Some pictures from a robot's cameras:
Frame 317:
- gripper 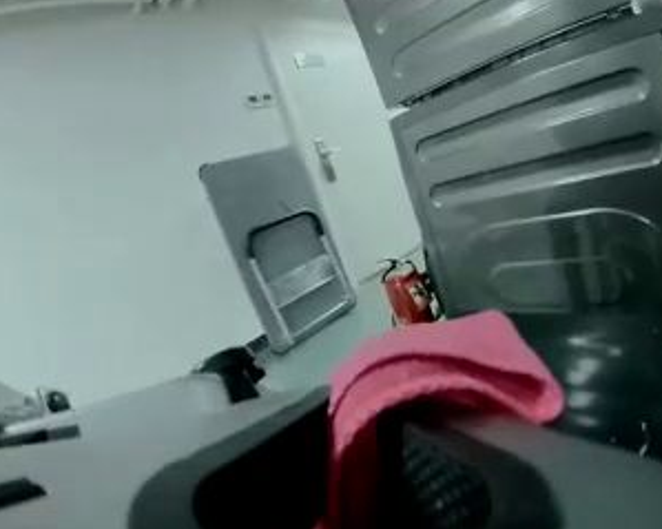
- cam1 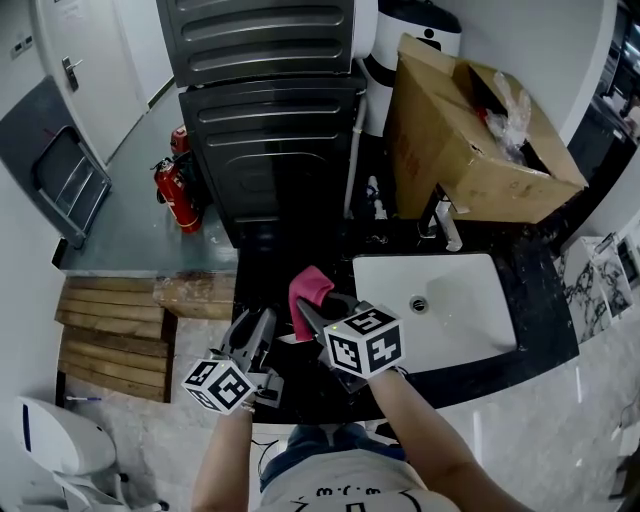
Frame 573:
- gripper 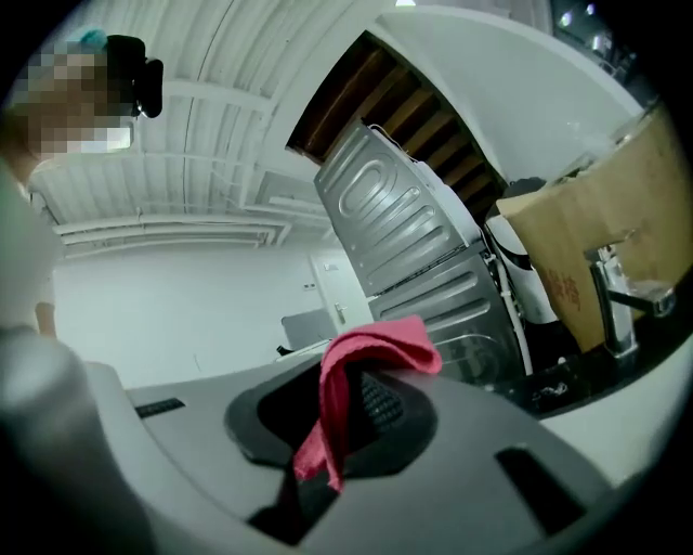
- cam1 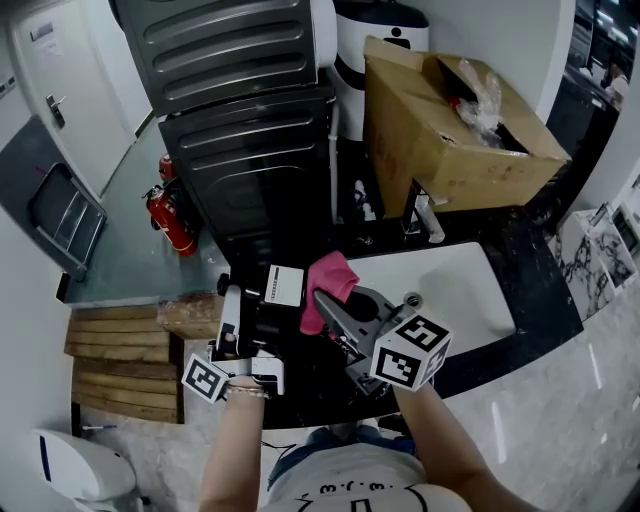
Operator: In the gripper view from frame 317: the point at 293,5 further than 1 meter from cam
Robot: yes
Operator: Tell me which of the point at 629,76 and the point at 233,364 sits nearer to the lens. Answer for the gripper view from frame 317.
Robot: the point at 233,364
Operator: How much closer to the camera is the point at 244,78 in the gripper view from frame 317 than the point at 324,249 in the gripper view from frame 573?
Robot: 1.0 meters
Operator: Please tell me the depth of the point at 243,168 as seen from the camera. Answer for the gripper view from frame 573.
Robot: 1.3 meters
